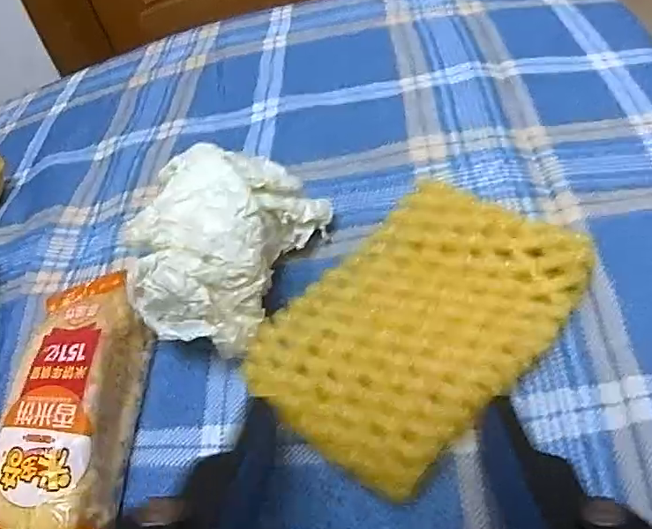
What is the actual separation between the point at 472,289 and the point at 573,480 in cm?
6.1

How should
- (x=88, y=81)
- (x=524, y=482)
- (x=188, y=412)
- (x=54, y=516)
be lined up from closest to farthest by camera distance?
(x=524, y=482) → (x=54, y=516) → (x=188, y=412) → (x=88, y=81)

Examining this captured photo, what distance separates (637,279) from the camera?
13.6 centimetres

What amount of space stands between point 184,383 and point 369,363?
61 mm

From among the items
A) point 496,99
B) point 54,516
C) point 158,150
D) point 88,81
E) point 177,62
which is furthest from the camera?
point 88,81

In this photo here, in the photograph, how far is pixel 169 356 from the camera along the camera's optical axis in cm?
16.4

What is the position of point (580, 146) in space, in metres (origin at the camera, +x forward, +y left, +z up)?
(0.174, -0.089, 0.042)

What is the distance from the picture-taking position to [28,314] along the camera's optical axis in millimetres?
192

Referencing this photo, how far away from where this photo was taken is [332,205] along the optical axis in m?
0.19

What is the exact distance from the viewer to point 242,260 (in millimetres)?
137

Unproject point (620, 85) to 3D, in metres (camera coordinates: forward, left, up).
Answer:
(0.191, -0.120, 0.075)

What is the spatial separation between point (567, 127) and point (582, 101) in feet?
0.06

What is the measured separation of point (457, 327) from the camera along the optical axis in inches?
5.06

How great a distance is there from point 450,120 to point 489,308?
9.7 cm

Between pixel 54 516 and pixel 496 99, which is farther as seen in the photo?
pixel 496 99

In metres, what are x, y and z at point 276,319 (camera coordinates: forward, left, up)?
(0.145, 0.013, -0.015)

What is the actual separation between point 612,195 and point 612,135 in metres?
0.03

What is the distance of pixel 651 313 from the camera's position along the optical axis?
0.422ft

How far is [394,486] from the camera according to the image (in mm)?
116

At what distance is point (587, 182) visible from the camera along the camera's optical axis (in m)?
0.16

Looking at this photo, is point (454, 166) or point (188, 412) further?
point (454, 166)

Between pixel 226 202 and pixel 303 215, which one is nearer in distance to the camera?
pixel 226 202

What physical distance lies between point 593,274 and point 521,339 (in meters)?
0.04
